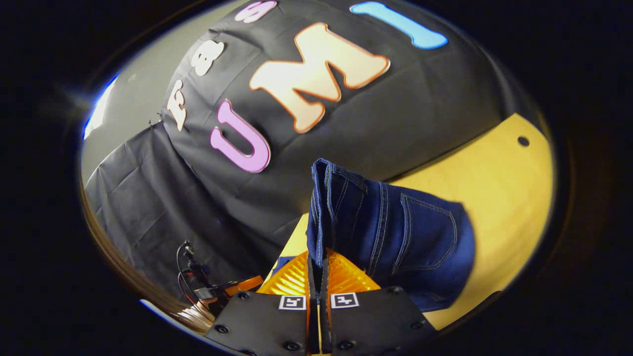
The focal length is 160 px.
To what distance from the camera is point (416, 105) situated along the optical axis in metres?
0.308

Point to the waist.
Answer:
(326, 208)

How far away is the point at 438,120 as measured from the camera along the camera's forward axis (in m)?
0.319

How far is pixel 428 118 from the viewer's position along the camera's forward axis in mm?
320

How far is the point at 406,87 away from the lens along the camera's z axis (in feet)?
0.942
